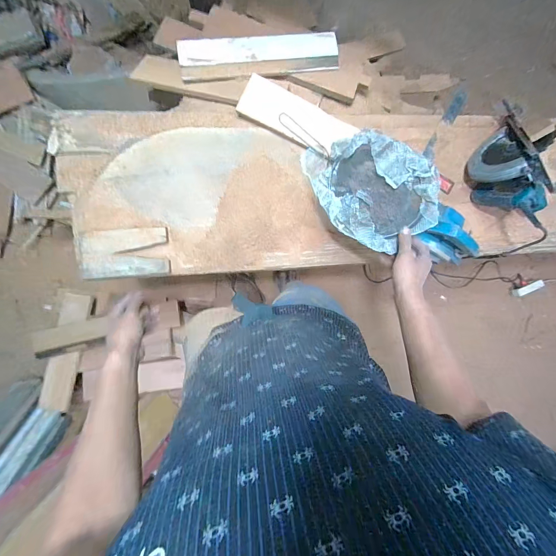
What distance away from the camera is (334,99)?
0.85 metres

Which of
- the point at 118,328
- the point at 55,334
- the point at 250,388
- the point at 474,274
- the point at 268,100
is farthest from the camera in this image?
the point at 474,274

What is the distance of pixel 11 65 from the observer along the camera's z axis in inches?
43.22

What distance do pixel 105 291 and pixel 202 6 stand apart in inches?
45.13

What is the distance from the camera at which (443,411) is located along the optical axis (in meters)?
0.44

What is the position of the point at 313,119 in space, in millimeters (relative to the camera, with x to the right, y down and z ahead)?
(98, -426, 761)

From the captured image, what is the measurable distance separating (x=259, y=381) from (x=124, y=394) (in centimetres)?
27.2

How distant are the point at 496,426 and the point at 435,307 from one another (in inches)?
59.21

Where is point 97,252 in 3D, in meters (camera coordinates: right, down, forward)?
(-0.435, -0.066, 0.764)

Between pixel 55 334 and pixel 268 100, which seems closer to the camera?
pixel 268 100

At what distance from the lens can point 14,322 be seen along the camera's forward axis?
1339 mm

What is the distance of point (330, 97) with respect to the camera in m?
0.85

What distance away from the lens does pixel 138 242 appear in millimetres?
772

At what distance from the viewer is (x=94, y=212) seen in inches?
30.63

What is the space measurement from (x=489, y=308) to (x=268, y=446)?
190.3 centimetres

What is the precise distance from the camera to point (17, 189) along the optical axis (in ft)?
3.96

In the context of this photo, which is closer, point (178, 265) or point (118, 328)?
point (118, 328)

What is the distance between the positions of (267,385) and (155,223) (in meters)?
0.61

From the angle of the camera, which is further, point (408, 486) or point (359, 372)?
point (359, 372)

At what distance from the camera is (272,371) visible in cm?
33.6

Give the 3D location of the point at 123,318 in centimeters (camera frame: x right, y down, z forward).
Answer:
(-27.8, 7.0, 57.7)

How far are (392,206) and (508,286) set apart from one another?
1.45 metres

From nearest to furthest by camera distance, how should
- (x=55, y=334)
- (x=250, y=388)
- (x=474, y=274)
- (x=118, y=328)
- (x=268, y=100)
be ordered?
(x=250, y=388) < (x=118, y=328) < (x=268, y=100) < (x=55, y=334) < (x=474, y=274)
